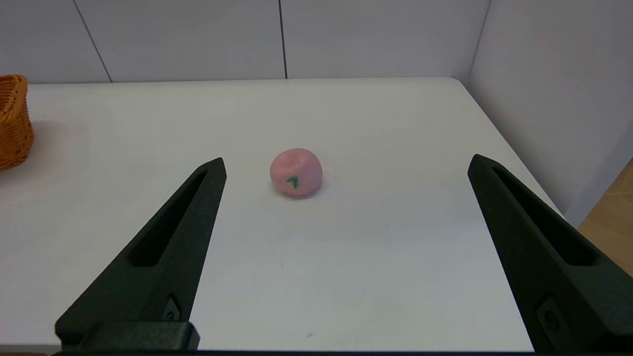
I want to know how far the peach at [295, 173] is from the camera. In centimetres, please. Roughly 35.0 cm.
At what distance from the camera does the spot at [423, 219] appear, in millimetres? Looks like 334 mm.
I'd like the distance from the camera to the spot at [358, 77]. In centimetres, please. Depth: 65.0 cm.
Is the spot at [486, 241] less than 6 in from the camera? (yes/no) No
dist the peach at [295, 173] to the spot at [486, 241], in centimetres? That's roughly 20.3 cm.
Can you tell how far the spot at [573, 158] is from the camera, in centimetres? Maybe 37.9 cm.
